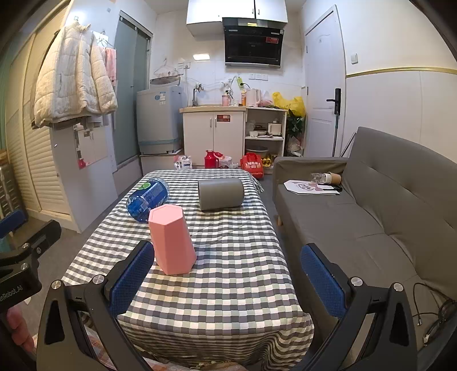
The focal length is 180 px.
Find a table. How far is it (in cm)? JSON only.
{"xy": [228, 285], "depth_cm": 22.6}
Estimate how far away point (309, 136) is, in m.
1.92
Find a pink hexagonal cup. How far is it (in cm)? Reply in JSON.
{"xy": [171, 238], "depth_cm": 21.7}
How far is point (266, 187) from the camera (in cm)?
174.8
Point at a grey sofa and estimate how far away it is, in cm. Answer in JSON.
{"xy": [371, 217], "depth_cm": 70.2}
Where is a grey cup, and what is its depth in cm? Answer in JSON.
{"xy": [221, 193], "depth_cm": 38.8}
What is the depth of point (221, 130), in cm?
190.2
